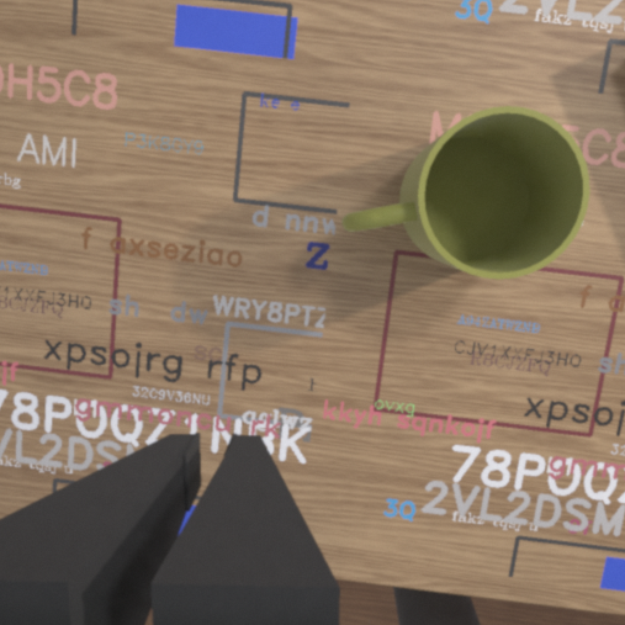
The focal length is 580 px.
Pixel x=77, y=132 has a depth from the camera of 35.2 cm.
The camera is separated from the mug at x=491, y=195 by 34.4 cm.
Pixel x=345, y=333 lies at roughly 36.6 cm from the camera.
Pixel x=496, y=354 appears at a camera distance of 36.4 cm.
The distance from the camera to pixel x=624, y=425 comes out to 36.8 cm.
From pixel x=345, y=333 to the mug at x=491, y=195 it is 12.2 cm.
The camera depth at pixel x=497, y=476 is 37.7 cm.
